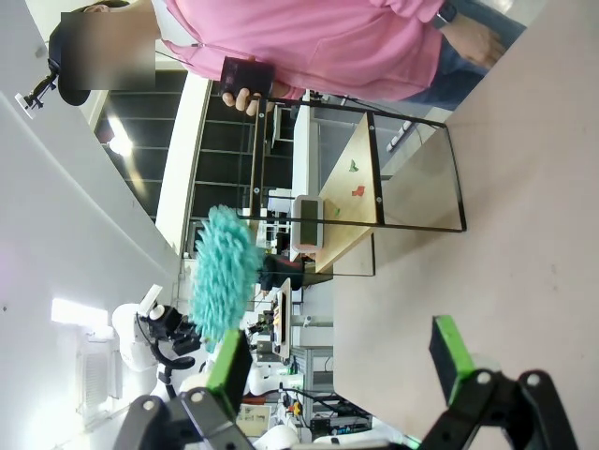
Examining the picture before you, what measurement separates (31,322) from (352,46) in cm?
264.2

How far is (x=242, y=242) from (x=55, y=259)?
2615mm

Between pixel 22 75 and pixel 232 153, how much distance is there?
399.0 centimetres

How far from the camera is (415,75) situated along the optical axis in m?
0.631

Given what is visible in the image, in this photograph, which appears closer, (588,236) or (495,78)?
(588,236)

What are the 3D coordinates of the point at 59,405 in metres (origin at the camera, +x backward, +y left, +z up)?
(-2.130, 1.967, -1.428)

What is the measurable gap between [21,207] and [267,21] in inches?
87.18

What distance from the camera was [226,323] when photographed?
1.785ft

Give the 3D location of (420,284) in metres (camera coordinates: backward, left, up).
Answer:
(-0.664, -0.262, -0.101)

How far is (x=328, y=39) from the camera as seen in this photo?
553mm

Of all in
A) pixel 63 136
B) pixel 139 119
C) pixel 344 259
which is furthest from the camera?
pixel 139 119

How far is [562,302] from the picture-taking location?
11.73 inches

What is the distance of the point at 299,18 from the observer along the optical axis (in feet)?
1.714

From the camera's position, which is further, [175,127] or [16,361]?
[175,127]

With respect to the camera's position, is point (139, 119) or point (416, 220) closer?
point (416, 220)

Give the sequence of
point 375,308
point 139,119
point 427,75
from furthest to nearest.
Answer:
point 139,119 > point 375,308 > point 427,75

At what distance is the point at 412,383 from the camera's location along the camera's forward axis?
25.13 inches

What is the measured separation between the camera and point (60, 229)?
7.701 feet

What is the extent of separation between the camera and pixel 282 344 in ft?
9.833

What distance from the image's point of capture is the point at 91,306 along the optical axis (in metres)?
2.897

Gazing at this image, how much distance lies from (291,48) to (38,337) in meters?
2.650

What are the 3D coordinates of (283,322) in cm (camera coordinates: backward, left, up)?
(-299.2, 9.2, -77.6)

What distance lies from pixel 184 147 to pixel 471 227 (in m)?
5.148
